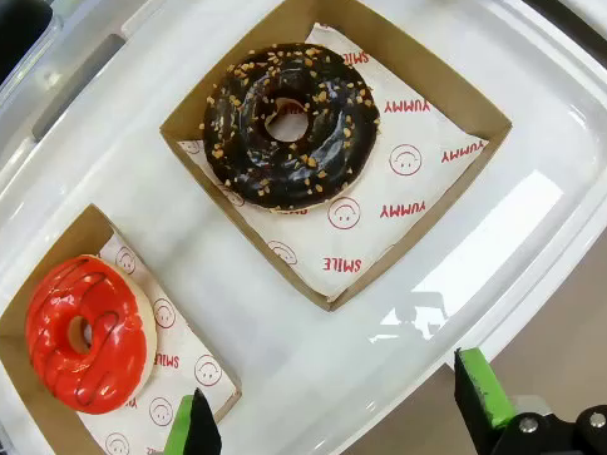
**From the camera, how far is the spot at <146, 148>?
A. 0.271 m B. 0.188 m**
A.

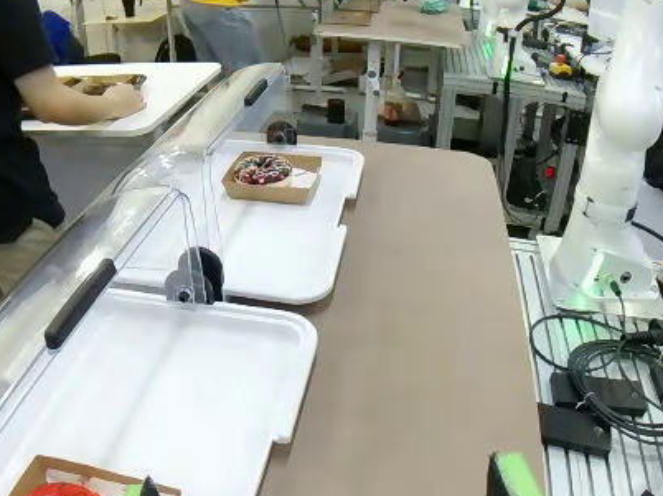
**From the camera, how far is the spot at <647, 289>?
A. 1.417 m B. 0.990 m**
B.

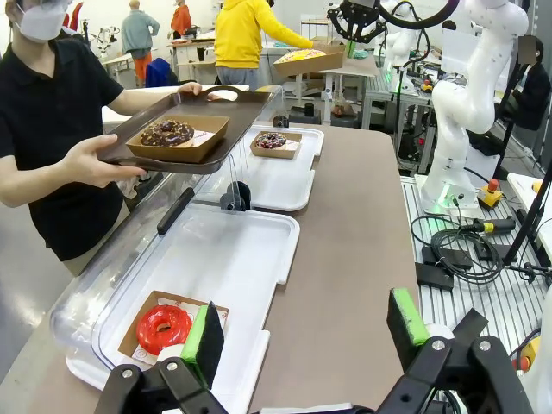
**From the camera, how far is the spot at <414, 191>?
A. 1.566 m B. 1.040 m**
B.

